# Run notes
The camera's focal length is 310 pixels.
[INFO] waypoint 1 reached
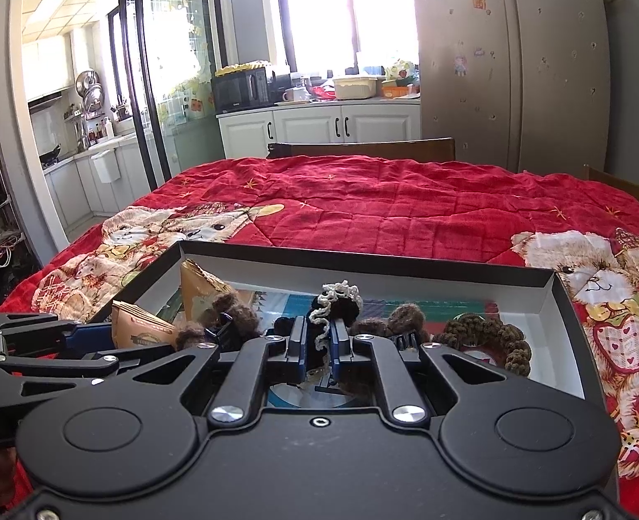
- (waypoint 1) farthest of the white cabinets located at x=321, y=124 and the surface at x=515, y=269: The white cabinets located at x=321, y=124
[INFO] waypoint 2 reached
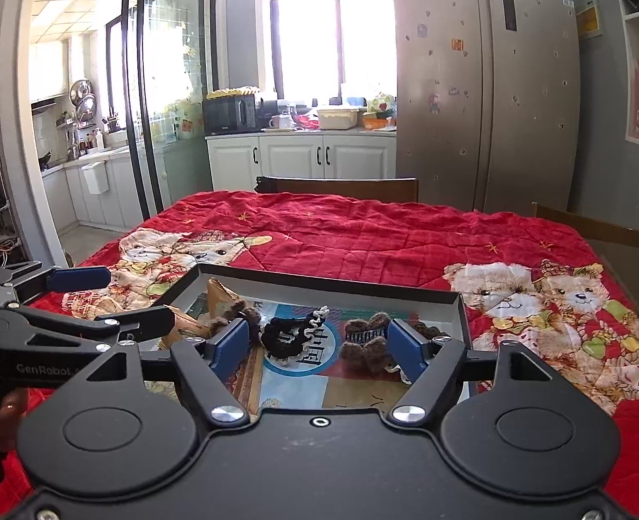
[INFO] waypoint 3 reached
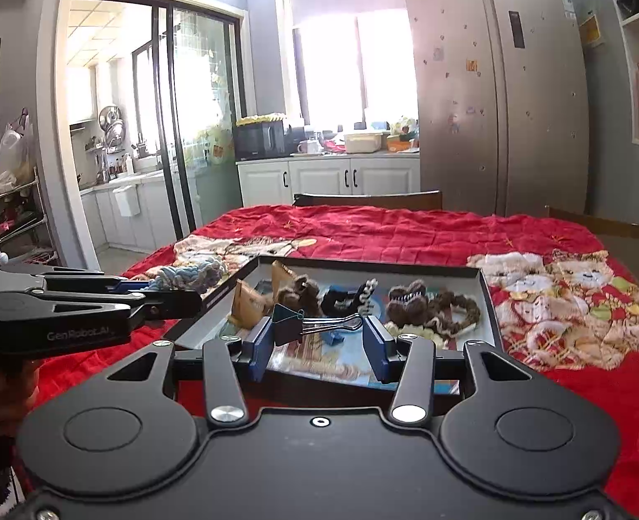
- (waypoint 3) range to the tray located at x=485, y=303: 311 millimeters
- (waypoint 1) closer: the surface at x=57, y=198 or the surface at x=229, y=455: The surface at x=229, y=455
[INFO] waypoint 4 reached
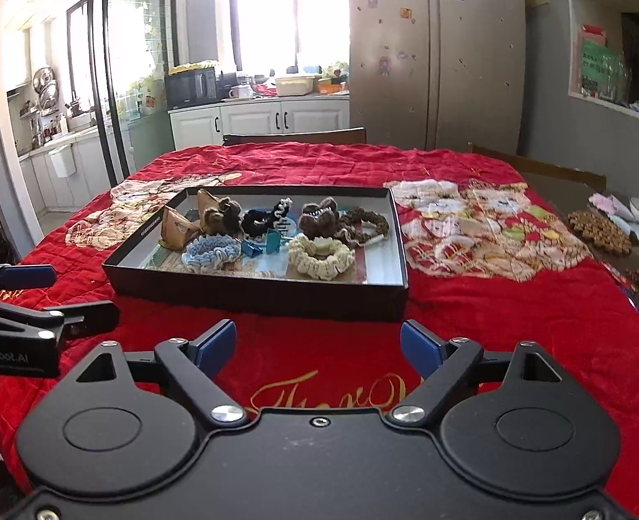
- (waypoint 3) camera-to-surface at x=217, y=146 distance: 2202 millimeters
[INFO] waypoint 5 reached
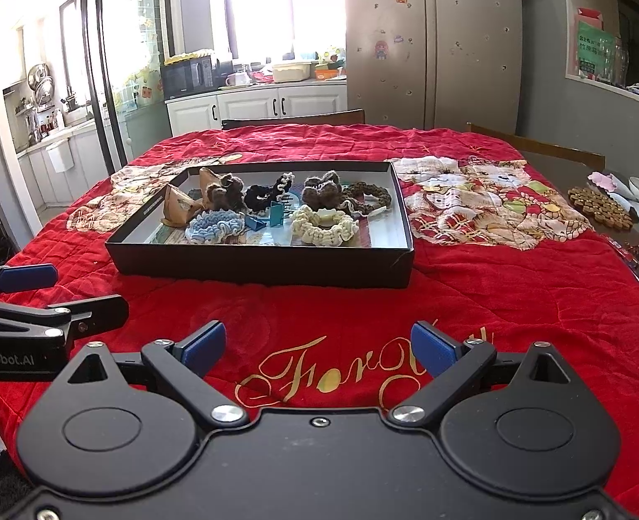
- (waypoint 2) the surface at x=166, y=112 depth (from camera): 1795 millimeters
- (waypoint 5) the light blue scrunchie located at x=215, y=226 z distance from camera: 321 millimeters
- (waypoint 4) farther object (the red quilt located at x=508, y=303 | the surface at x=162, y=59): The surface at x=162, y=59
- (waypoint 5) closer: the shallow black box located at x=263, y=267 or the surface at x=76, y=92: The shallow black box located at x=263, y=267
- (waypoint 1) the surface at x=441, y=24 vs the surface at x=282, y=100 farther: The surface at x=282, y=100
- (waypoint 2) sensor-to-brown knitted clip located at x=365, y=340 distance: 262 millimeters
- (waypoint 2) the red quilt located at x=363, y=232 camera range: 530 millimeters
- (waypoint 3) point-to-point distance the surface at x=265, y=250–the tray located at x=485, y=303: 401 millimeters
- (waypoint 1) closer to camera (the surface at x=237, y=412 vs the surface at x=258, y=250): The surface at x=237, y=412
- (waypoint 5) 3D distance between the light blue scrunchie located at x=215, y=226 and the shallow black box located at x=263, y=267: 91 millimeters
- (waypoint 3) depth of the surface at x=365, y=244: 565 millimeters
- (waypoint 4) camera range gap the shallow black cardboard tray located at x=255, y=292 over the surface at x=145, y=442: 225 millimeters
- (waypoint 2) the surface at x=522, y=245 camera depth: 455 millimeters
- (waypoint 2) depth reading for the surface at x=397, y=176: 1399 millimeters
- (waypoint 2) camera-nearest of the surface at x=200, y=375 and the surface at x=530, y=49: The surface at x=200, y=375
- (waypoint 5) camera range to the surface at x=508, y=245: 311 millimeters
